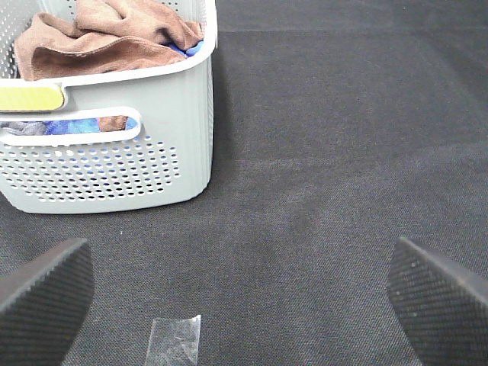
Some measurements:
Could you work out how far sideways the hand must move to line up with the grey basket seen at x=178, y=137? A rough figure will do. Left: 6cm.
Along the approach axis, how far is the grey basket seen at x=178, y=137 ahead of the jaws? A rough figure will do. 24cm.
